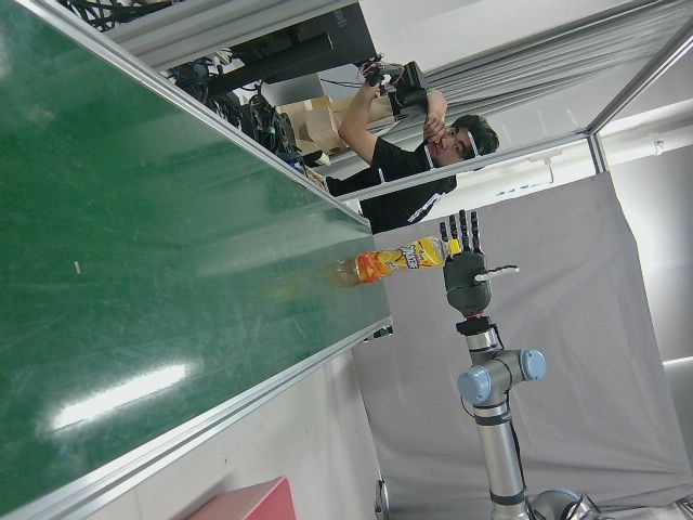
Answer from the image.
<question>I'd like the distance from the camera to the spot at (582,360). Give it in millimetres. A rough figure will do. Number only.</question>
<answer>1520</answer>
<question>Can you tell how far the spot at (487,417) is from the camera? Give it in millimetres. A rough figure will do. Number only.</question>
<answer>1119</answer>
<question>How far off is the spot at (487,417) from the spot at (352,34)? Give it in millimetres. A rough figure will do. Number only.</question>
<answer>939</answer>
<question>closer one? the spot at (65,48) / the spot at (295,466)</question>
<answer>spot at (65,48)</answer>
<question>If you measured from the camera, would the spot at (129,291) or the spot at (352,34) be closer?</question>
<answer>spot at (129,291)</answer>
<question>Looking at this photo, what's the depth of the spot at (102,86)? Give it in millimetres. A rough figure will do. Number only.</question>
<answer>328</answer>
